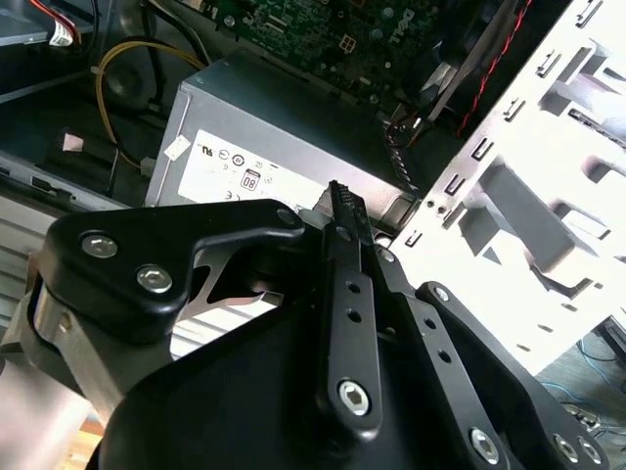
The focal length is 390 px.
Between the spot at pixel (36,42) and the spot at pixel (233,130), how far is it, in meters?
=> 0.16 m.
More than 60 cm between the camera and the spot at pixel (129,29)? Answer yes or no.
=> No.
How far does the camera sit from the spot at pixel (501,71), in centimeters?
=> 18 cm.
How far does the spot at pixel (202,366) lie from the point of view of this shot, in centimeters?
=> 7 cm.
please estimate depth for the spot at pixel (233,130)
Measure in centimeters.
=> 20 cm.
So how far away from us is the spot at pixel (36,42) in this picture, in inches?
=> 10 in.
